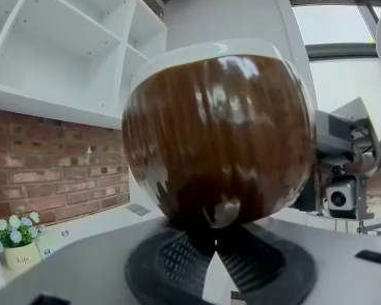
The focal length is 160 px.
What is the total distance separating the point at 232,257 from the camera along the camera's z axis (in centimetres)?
9.0

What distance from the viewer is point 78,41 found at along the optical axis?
49.8cm

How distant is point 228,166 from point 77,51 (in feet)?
2.870

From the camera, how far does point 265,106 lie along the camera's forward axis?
0.059 m

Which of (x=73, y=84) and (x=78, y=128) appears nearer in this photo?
(x=73, y=84)

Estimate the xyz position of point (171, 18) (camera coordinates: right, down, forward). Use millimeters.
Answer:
(-231, -1317, 1226)

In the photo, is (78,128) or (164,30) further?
(164,30)

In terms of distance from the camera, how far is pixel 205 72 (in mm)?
59

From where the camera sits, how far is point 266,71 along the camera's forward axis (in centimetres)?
5.8

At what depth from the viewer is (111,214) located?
779 mm

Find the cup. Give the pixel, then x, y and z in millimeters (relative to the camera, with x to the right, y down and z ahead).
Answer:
[218, 135], at (11, -7, 62)

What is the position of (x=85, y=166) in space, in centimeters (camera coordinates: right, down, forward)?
(-53.5, 8.3, 75.0)

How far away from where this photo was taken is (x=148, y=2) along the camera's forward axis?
1.047 m

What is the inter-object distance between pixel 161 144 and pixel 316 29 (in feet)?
5.699

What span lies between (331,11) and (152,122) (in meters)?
1.988

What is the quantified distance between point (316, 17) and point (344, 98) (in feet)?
2.767

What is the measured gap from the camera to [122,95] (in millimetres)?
859
